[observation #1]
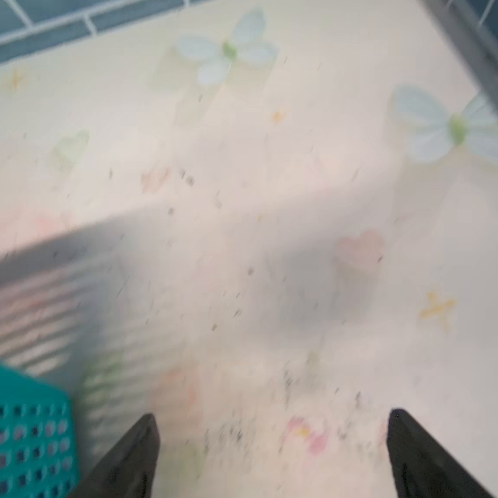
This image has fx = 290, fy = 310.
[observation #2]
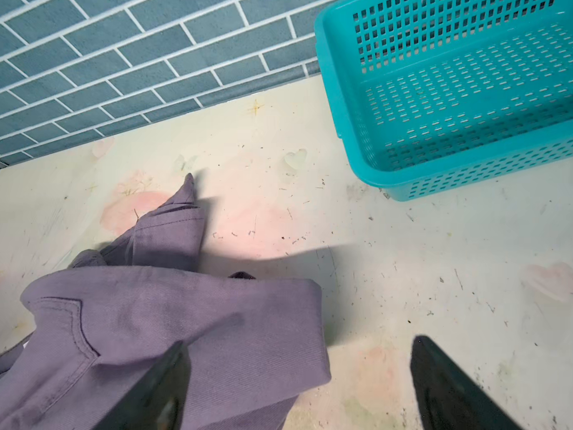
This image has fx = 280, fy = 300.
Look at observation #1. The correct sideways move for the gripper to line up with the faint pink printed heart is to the right.
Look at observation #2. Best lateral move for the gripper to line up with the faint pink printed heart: right.
